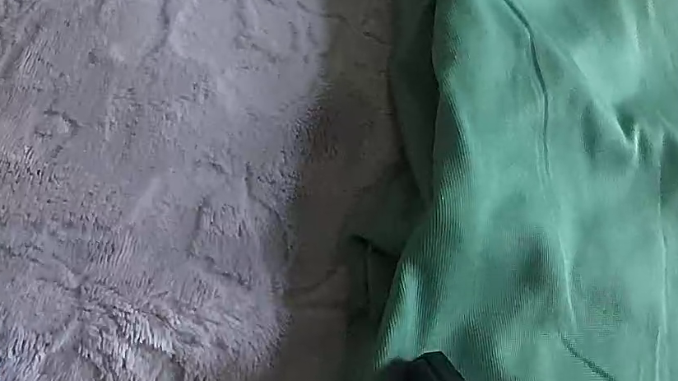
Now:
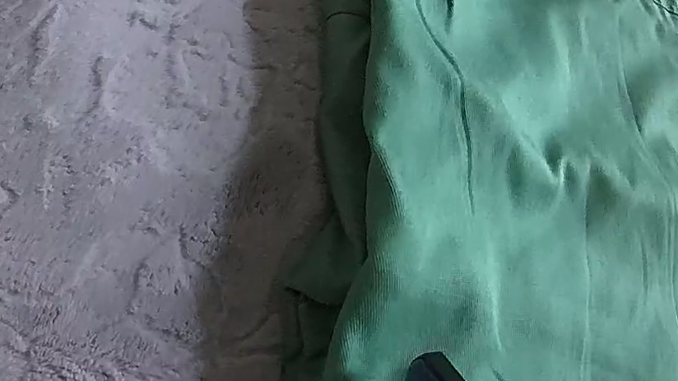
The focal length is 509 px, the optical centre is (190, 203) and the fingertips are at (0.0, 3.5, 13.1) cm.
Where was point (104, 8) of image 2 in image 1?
out of view
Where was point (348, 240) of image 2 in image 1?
[420, 197]
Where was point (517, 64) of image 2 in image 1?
[586, 29]
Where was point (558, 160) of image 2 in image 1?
[632, 126]
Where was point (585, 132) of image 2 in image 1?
[656, 104]
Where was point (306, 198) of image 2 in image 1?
[377, 148]
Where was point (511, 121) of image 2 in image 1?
[584, 78]
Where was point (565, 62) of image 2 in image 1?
[633, 34]
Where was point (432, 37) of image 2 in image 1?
out of view
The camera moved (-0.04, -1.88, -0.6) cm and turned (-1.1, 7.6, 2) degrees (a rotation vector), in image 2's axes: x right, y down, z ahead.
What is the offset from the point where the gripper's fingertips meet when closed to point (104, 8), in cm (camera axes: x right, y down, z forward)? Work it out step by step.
In image 1: out of view, so can't triangulate
Depth ≈ 14.4 cm
Right of the camera ≈ -2.6 cm
Down from the camera ≈ -5.9 cm
From the fingertips = (right, down, depth) − fingertips = (-2.6, -5.9, 14.4) − (0.0, 3.5, 13.1) = (-2.6, -9.4, 1.3) cm
Would the fingertips close on that exact spot? no
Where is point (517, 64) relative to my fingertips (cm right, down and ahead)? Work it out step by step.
In image 1: (586, 29)
Lens distortion: too large to triangulate
Depth ≈ 16.3 cm
Right of the camera ≈ 12.7 cm
Down from the camera ≈ -5.4 cm
From the fingertips = (right, down, depth) − fingertips = (12.7, -5.4, 16.3) − (0.0, 3.5, 13.1) = (12.7, -8.9, 3.2) cm
Would the fingertips close on that exact spot? no
